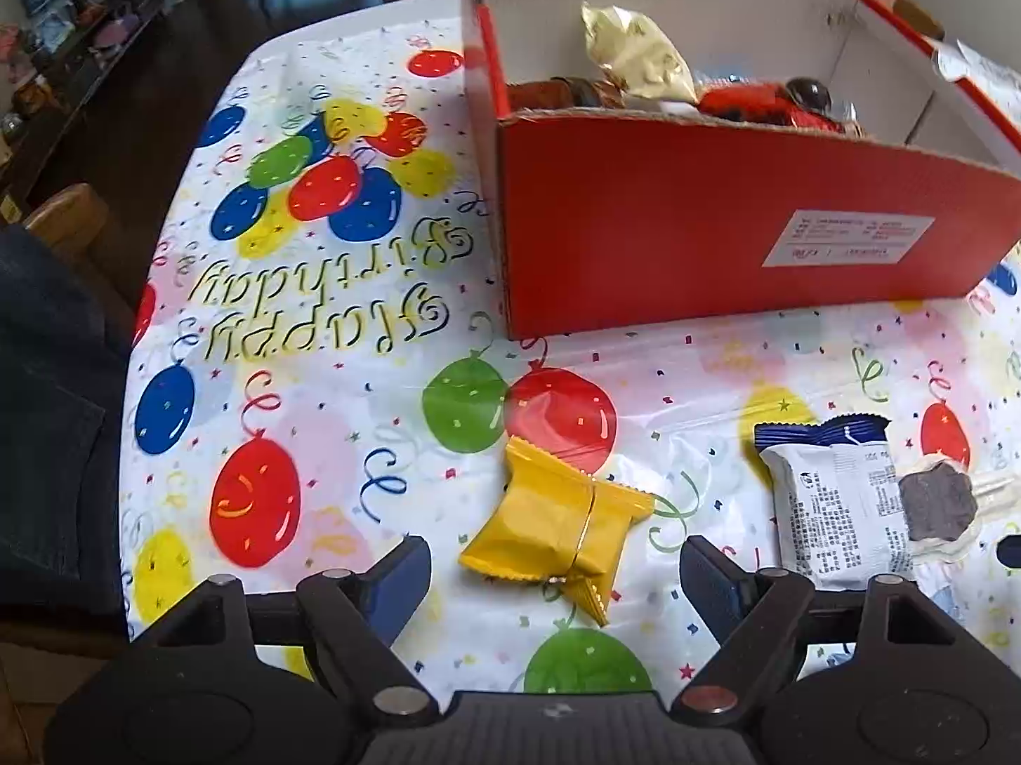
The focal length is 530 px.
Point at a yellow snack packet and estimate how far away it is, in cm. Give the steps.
Position in the image: (560, 523)
Edge pixels: (499, 505), (619, 557)
Size in pixels = √((619 − 499)² + (557 − 505)²) = 131 px
True size ≈ 4.2 cm
Depth = focal length × true size ÷ size in pixels = 530 × 4.2 ÷ 131 = 17.0 cm
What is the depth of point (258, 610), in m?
0.082
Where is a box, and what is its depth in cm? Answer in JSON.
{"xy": [622, 216], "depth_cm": 15.4}
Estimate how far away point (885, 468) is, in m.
0.182
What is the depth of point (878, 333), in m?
0.229
